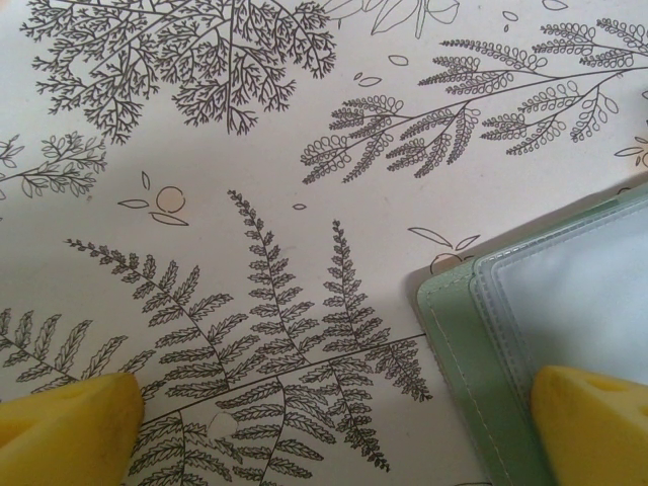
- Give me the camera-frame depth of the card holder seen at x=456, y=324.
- 98 mm.
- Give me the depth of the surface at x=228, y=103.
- 106 mm.
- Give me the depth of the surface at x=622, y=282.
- 99 mm.
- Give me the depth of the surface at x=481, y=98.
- 107 mm.
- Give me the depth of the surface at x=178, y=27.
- 109 mm.
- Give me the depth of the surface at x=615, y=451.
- 67 mm.
